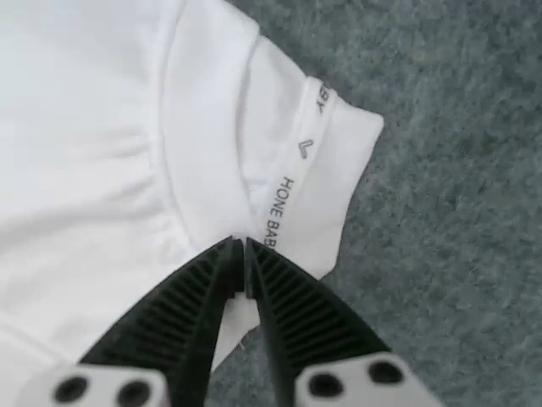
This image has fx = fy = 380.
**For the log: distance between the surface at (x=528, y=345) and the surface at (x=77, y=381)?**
approximately 17.1 centimeters

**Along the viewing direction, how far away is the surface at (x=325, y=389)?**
approximately 7.5 centimeters

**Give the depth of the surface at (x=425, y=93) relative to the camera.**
approximately 12.6 centimeters

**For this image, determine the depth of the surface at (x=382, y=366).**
approximately 7.8 centimeters

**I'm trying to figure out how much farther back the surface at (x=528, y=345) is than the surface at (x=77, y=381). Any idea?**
approximately 8.7 centimeters

